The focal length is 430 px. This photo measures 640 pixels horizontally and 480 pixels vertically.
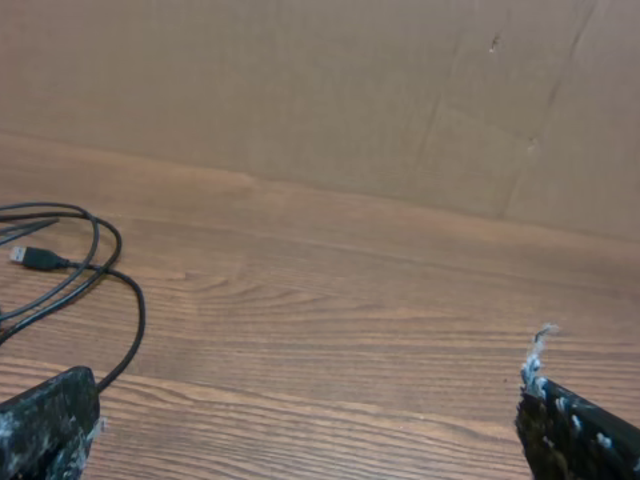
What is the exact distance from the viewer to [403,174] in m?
0.617

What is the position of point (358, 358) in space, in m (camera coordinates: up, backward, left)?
(-0.094, -0.344, -0.030)

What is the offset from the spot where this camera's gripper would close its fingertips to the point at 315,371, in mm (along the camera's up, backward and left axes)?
(-64, -228, 1)

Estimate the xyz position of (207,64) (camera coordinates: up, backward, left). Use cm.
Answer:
(22.4, -55.2, 14.4)

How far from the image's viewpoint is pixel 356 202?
1.980 feet

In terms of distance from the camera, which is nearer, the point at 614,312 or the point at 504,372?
the point at 504,372

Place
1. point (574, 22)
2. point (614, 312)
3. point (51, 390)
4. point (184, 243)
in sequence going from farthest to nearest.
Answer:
point (574, 22) > point (614, 312) > point (184, 243) > point (51, 390)

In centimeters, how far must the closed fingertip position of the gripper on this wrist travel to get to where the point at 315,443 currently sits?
20.0

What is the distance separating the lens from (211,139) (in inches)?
23.46

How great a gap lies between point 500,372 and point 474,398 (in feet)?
0.147

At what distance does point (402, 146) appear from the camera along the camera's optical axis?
1.965 ft

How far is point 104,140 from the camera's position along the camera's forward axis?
0.599 metres

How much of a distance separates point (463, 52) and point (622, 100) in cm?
22.4

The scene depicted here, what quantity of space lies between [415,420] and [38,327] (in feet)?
0.912

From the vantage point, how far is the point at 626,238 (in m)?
0.662

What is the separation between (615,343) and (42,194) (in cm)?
61.7

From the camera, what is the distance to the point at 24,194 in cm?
46.1

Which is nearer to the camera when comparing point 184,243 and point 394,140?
point 184,243

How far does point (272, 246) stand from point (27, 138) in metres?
0.402

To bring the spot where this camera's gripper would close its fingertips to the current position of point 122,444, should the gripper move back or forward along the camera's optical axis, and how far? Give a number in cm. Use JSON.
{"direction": "forward", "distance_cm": 15.2}

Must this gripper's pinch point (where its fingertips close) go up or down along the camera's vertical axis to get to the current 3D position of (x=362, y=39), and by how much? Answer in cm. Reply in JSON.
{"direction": "up", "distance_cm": 28.3}

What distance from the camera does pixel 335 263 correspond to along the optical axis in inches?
18.01

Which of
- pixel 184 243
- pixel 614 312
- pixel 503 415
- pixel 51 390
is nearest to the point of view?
pixel 51 390

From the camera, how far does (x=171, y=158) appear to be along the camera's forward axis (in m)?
0.609

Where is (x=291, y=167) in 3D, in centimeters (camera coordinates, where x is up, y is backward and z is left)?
(10.3, -61.5, 4.1)

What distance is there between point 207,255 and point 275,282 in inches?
2.98

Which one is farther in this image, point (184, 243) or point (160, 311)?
point (184, 243)
